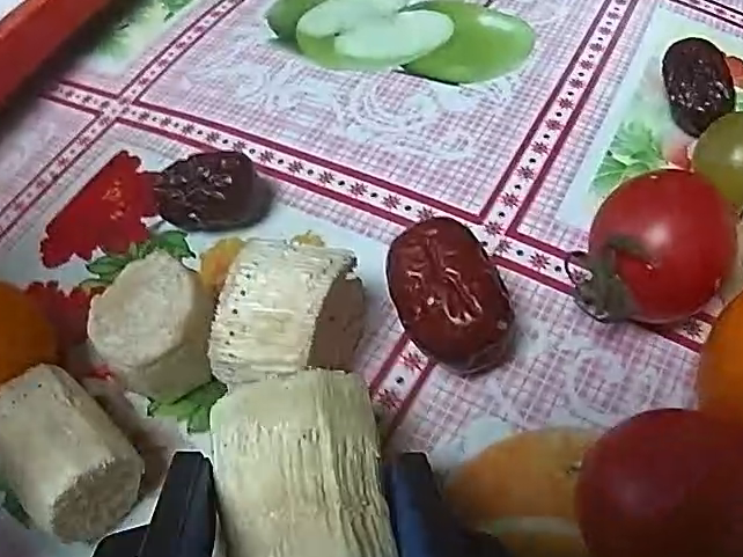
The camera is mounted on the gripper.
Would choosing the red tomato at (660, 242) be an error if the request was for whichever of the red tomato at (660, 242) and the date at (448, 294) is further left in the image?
Yes.
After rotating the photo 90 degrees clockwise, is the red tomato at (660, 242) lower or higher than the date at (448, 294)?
Lower.
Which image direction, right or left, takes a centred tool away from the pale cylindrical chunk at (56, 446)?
Right.
